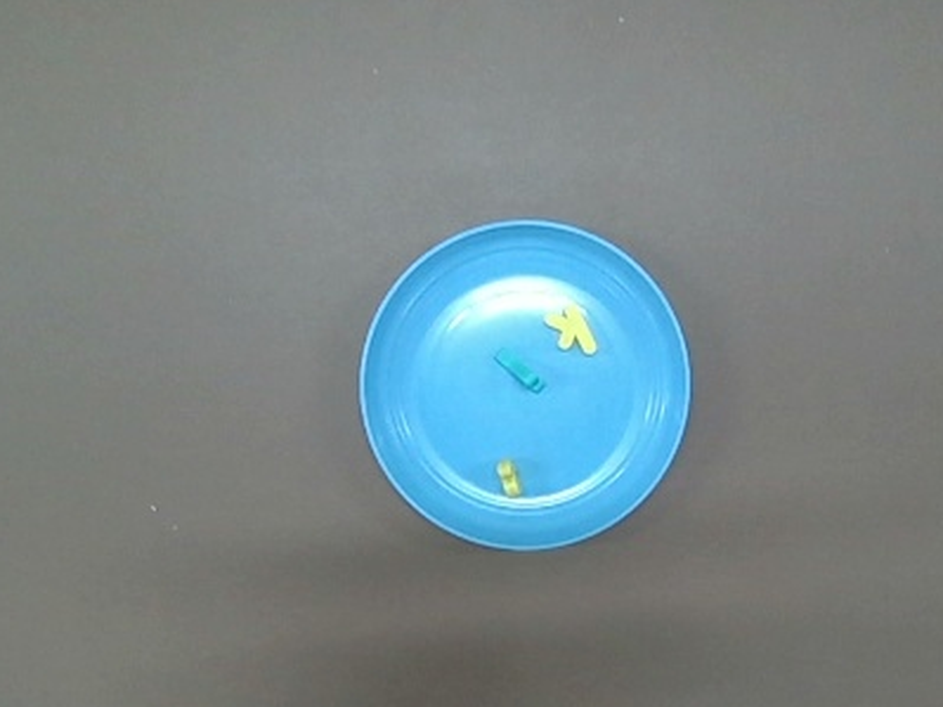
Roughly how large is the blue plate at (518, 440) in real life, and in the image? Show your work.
Real size ≈ 19.8 cm
Edges: (525, 221), (525, 549)
Size in the image = 549 − 221 = 328 px
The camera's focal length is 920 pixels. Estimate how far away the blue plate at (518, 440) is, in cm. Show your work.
Depth = focal length × real size / size in the image = 920 × 19.8 / 328 = 55.5 cm
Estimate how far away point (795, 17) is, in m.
0.55
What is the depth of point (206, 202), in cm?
55.5
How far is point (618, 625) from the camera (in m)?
0.59
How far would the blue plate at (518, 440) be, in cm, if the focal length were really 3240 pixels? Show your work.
Depth = focal length × real size / size in the image = 3240 × 19.8 / 328 = 195.6 cm
